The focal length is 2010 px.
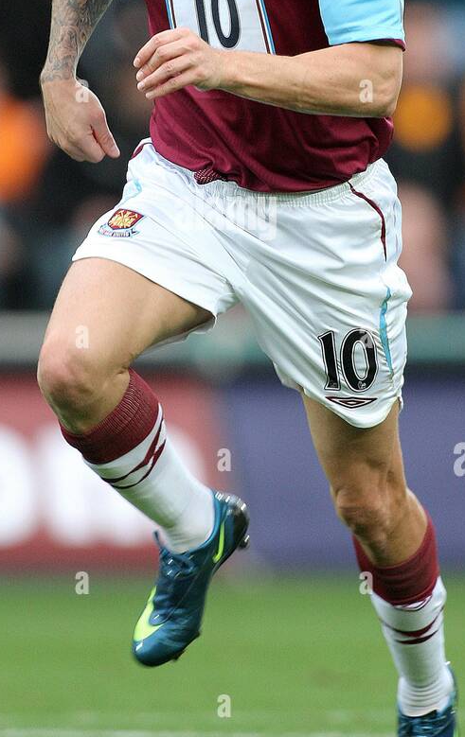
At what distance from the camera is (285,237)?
17.7 ft

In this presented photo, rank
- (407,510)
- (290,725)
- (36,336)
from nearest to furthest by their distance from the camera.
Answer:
(407,510) < (290,725) < (36,336)

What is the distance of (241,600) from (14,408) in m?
1.52

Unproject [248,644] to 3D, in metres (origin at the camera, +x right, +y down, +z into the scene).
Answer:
(0.07, 1.18, 8.63)

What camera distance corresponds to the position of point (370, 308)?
17.9ft

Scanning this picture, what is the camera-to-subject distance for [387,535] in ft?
18.5

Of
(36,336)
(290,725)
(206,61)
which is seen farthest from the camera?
(36,336)

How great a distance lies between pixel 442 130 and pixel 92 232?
18.8 feet

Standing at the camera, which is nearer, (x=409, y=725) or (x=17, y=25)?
(x=409, y=725)

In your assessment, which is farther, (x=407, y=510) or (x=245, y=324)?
(x=245, y=324)

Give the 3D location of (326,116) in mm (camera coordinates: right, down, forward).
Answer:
(256, -686, 5436)

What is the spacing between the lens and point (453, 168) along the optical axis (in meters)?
10.9

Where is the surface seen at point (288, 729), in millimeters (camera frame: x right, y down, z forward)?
(188, 1214, 6815)

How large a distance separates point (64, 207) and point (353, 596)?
8.68 ft

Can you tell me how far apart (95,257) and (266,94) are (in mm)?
692

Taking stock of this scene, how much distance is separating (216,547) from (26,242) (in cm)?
565

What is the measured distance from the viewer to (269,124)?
539cm

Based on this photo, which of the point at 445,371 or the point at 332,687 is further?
the point at 445,371

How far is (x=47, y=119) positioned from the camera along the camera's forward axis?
576 centimetres

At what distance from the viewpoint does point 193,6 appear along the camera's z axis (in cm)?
532

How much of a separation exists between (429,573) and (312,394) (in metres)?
0.70

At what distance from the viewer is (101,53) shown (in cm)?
1068

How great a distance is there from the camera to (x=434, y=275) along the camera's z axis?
10.9 meters
